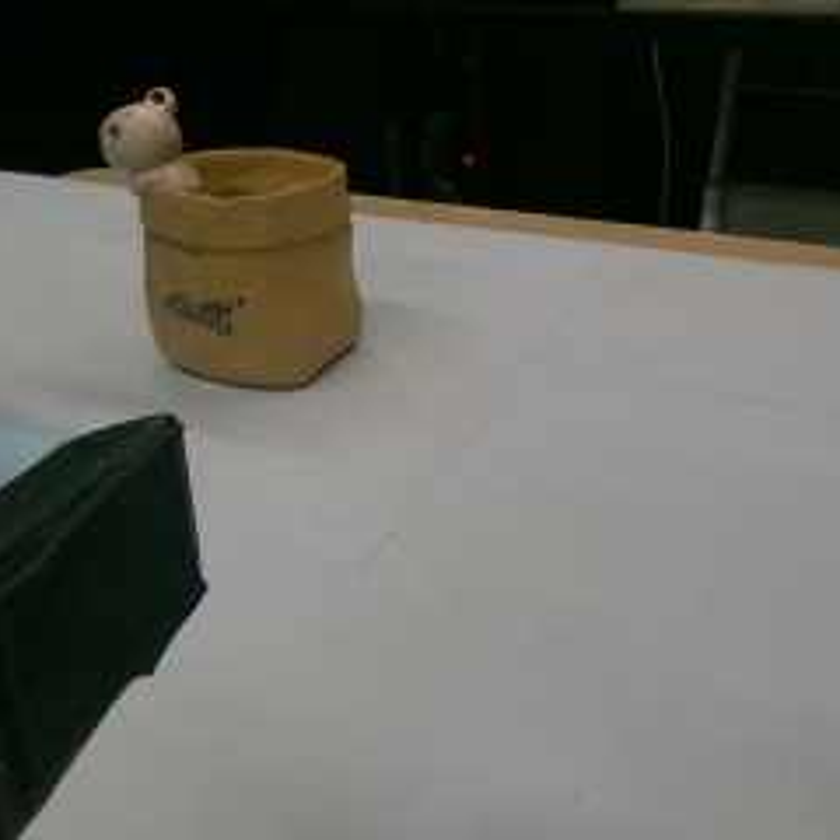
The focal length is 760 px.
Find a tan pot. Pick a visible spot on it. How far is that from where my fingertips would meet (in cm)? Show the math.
Where the fingertips would meet: at (562, 464), depth ≈ 11.2 cm
Tan pot: at (250, 236), depth ≈ 26.5 cm
Forward = object depth − fingertip depth = 26.5 − 11.2 = 15.3 cm
Right of the fingertips ≈ -9.7 cm
Down from the fingertips ≈ -7.1 cm
Total distance = √(forward² + right² + down²) = √(15.3² + (-9.7)² + (-7.1)²) = 19.5 cm
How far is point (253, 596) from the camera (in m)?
0.205
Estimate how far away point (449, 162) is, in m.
2.041
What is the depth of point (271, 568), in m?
0.214
